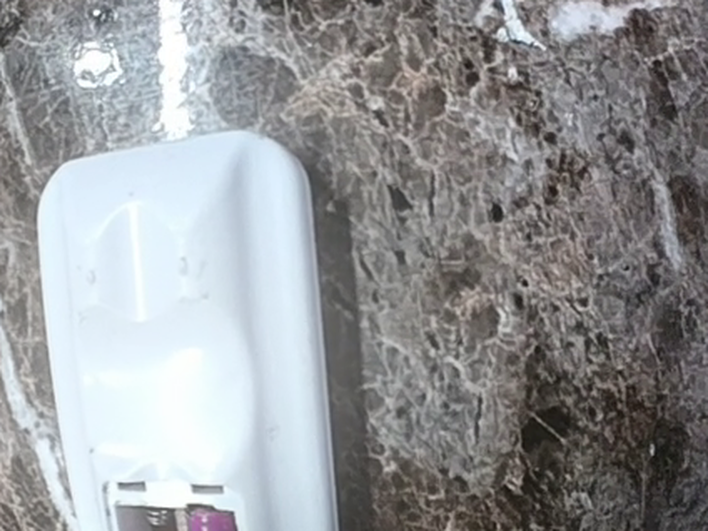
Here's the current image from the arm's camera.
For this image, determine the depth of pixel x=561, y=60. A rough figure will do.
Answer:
10 centimetres.
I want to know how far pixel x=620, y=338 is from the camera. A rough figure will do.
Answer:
10 centimetres.
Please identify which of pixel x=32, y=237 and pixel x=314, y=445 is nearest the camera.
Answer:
Pixel x=314, y=445.
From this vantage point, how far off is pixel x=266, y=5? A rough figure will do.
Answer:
10 centimetres.
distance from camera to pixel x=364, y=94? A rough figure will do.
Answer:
10 centimetres.
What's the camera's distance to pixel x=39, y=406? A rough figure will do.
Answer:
11 centimetres.
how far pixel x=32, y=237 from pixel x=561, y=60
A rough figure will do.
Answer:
11 centimetres.
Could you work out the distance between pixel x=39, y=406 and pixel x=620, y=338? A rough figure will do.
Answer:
12 centimetres.
